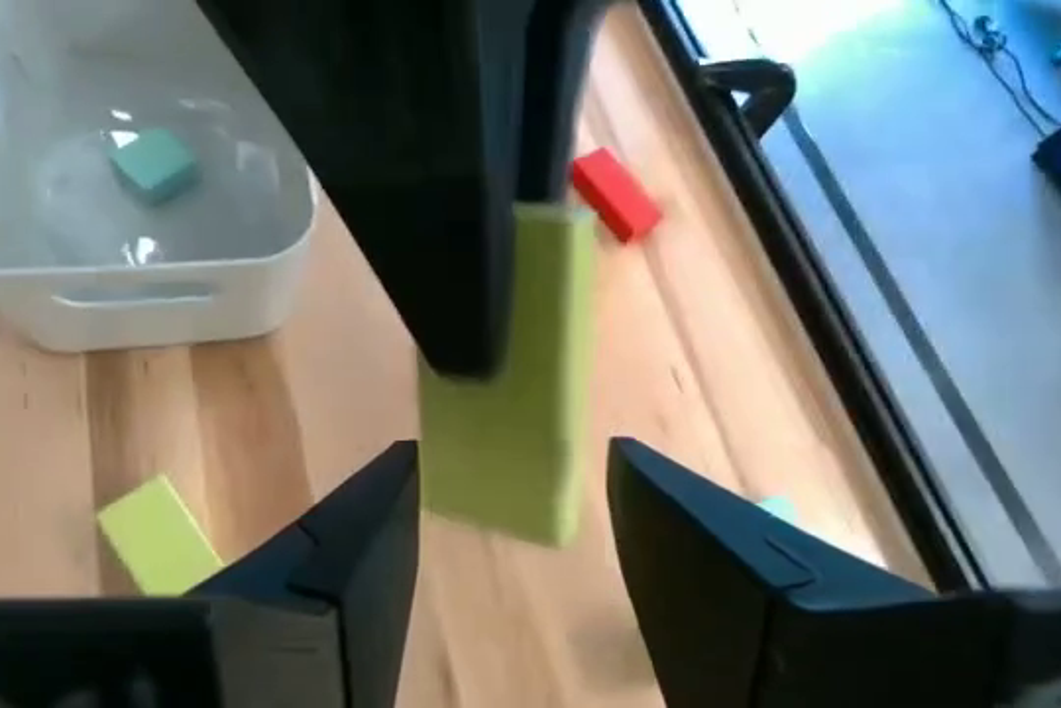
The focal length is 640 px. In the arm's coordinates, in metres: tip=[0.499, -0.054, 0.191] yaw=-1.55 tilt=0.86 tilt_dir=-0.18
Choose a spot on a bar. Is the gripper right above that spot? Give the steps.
Bar: pixel (511, 374)
Going straight down, the gripper lands at: (522, 462)
Error right in the image ≈ -0.006 m
Error up in the image ≈ 0.011 m
Image right, in the arm's axes = (cos(yaw), sin(yaw)) = (cos(-1.55), sin(-1.55)) = (0.021, -1.000)
Image up, in the arm's axes = (-sin(yaw), cos(yaw)) = (1.000, 0.021)
Move = error right · image right + error up · image up = -0.006 · (0.021, -1.000) + 0.011 · (1.000, 0.021) = (0.011, 0.006) m
Target = tip + move = (0.499, -0.054) + (0.011, 0.006) = (0.510, -0.048) m
Distance to move = √(0.011² + 0.006²) = 0.013 m
Lined up (within 0.02 m)? 0.013 < 0.02, so yes
